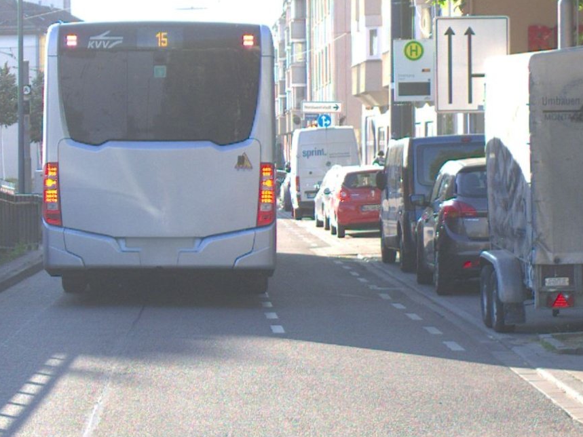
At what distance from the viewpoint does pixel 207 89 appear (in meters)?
24.4

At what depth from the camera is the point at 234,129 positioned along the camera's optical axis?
24.5 metres

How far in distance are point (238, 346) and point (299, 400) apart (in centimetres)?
442

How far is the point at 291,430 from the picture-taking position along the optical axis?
44.8 feet

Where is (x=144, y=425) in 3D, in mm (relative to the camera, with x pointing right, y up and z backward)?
(-861, -1201, -13600)

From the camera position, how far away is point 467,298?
27137mm

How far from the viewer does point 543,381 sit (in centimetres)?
1695

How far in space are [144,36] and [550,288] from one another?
606cm

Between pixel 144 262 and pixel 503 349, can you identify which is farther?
pixel 144 262

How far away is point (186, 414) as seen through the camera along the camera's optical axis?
47.1 ft

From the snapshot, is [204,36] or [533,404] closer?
[533,404]

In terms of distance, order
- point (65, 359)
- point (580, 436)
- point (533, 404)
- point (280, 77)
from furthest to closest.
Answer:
1. point (280, 77)
2. point (65, 359)
3. point (533, 404)
4. point (580, 436)

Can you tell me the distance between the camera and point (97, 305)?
25.1 metres

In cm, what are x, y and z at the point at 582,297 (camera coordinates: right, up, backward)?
(248, -67, -2003)

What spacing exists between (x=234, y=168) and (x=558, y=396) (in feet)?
30.2

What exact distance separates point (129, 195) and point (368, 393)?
9029mm

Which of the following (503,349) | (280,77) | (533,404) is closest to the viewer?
(533,404)

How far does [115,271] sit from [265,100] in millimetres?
2398

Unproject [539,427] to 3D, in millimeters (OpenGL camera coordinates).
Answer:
(1476, -1233, -13965)

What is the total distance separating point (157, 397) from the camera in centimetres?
1532

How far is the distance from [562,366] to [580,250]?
2.44 m

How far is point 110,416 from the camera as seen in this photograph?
14.1 m
